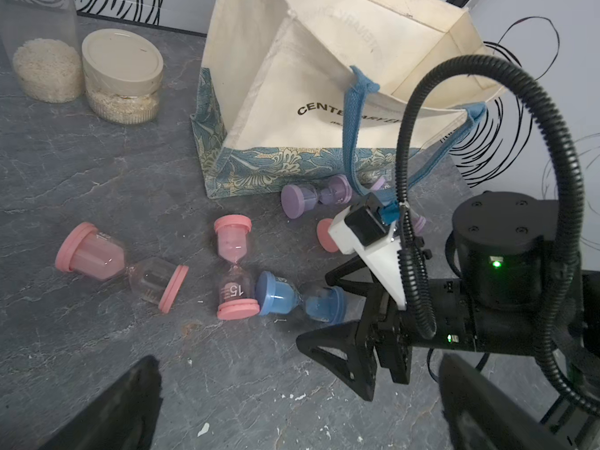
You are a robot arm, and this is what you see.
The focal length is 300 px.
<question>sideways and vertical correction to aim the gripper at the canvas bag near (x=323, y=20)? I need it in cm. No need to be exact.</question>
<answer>3 cm to the right, then 10 cm up.</answer>
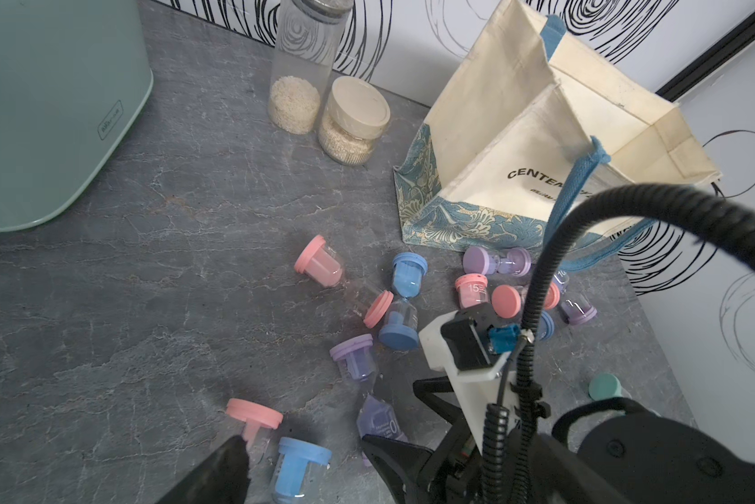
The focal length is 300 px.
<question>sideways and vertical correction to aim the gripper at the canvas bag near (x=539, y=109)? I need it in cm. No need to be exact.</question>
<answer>13 cm to the right, then 9 cm up.</answer>
